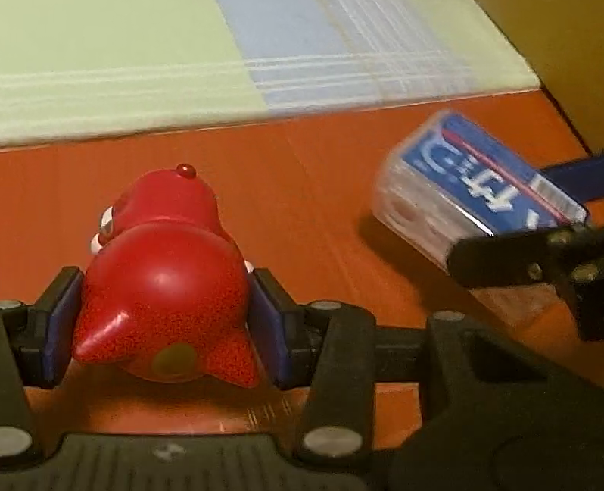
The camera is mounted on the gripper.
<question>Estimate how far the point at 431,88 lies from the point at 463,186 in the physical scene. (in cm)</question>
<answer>13.4</answer>
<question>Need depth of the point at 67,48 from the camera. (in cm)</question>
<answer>25.2</answer>
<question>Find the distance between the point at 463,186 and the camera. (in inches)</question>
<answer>8.0</answer>
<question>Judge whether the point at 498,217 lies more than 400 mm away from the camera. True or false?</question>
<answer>false</answer>
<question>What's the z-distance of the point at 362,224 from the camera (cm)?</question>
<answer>24.9</answer>
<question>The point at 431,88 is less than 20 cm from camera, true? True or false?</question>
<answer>false</answer>
